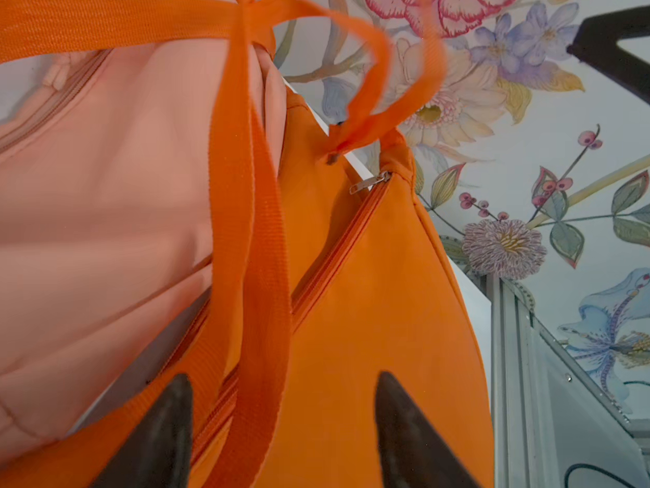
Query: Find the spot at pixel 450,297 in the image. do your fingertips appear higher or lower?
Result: lower
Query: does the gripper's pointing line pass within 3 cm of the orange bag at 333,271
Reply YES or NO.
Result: NO
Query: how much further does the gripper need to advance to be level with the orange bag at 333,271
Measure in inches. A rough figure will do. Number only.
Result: 4
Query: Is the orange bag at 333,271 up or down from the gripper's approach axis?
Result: down
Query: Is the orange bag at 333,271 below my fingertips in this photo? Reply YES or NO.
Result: NO
